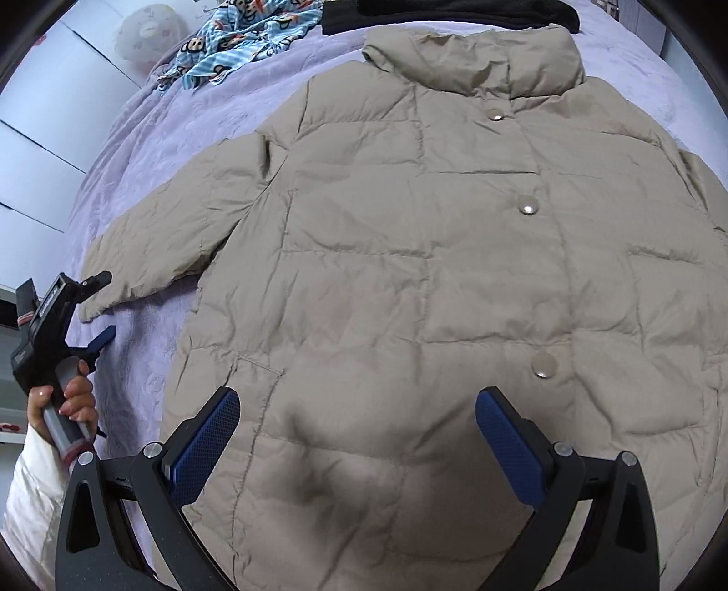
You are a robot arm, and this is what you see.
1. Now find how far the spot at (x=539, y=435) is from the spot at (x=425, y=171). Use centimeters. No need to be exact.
Around 18cm, point to point.
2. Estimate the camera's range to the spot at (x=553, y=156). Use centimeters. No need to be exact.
Estimated at 15cm.
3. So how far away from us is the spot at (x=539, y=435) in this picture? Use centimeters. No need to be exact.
Somewhere near 7cm.
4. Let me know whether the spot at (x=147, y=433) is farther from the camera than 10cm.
yep
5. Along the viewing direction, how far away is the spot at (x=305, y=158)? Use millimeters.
202mm or so.
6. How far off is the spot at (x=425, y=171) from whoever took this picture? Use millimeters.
Roughly 176mm from the viewpoint.
